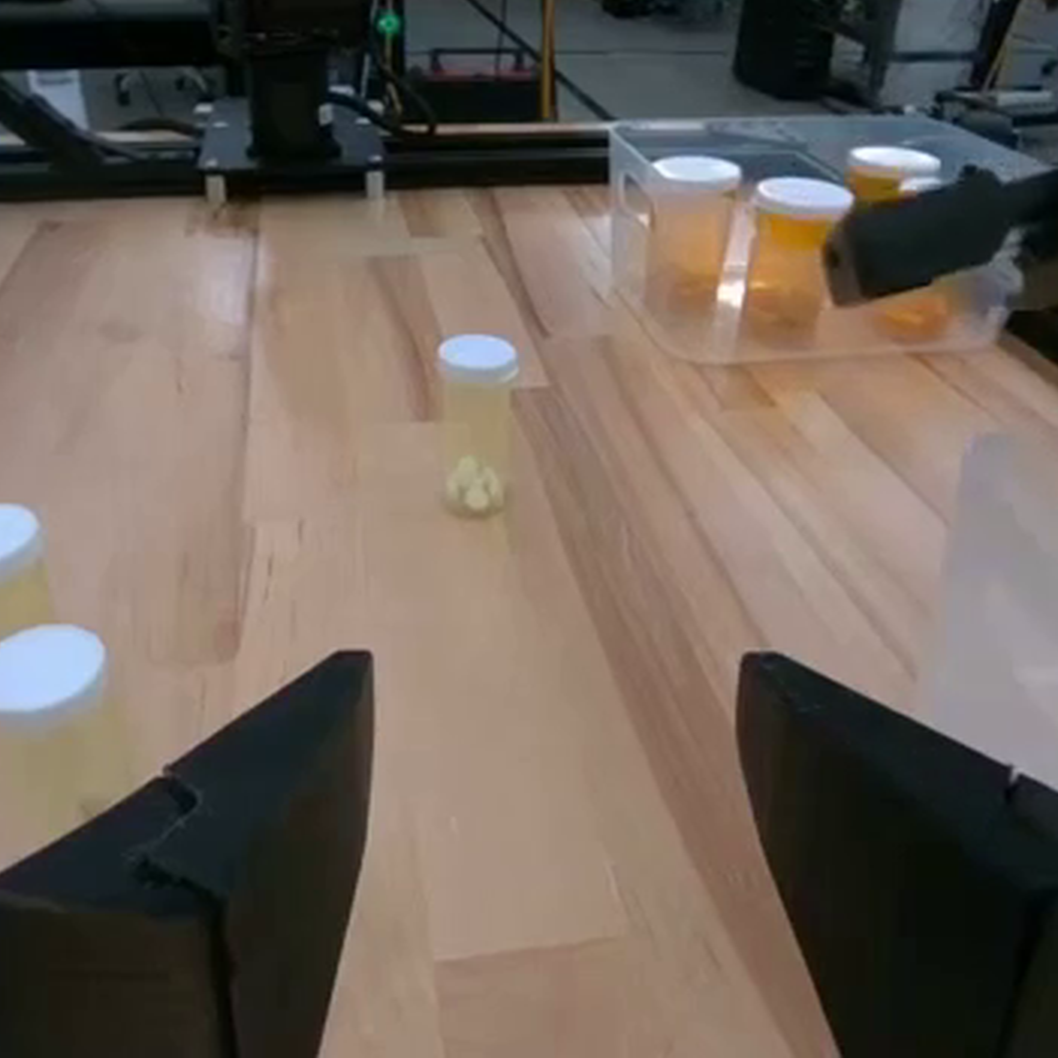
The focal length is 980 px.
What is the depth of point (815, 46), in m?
4.678
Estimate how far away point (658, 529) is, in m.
0.358
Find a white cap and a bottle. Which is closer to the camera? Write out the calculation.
White cap: at (43, 667), depth ≈ 20.5 cm
Bottle: at (477, 366), depth ≈ 32.8 cm
Comparison: 20.5 < 32.8
Closer to the camera: white cap
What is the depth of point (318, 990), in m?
0.081
